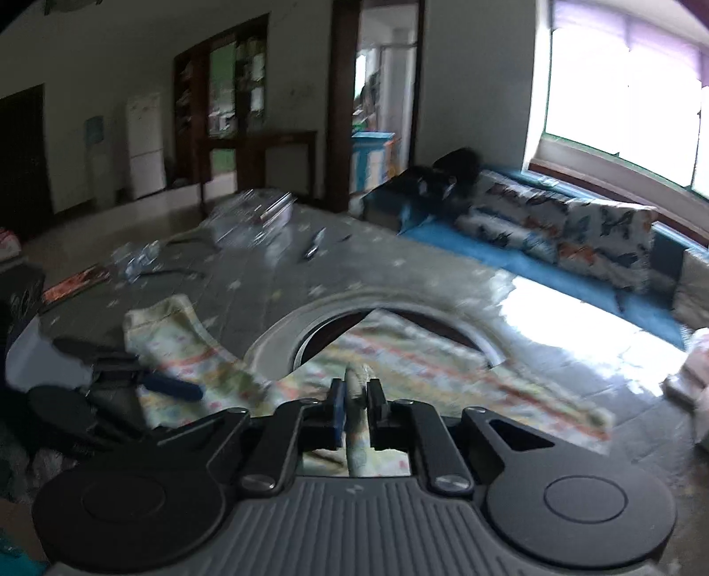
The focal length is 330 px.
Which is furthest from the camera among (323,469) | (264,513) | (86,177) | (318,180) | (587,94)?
(86,177)

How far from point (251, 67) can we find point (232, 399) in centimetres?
394.1

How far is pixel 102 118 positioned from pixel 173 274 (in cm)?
477.3

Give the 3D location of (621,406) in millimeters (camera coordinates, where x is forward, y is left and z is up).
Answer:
(302, -338, -125)

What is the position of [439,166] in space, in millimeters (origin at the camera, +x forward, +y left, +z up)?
(1870, -524, 875)

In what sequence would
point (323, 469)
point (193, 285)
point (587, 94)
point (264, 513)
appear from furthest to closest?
point (587, 94), point (193, 285), point (323, 469), point (264, 513)

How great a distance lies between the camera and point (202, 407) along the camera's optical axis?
0.949 ft

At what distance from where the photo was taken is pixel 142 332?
36.6cm

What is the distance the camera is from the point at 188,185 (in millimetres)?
4178

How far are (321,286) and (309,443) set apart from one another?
1.381 ft

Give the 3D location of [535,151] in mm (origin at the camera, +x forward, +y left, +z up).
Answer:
(2061, -1392, 1208)

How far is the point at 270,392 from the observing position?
303mm

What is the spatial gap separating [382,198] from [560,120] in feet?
6.175

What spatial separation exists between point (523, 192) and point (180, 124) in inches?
187.39

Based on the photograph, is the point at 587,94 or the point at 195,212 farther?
the point at 195,212

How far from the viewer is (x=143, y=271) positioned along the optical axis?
517mm

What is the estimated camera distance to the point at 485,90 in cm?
166.5

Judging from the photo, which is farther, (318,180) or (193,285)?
(318,180)

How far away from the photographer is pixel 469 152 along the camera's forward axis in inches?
68.93

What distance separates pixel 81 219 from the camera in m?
3.096

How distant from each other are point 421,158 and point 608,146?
160.8 centimetres

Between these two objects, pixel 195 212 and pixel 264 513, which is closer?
pixel 264 513

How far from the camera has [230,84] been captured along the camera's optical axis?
3625 millimetres
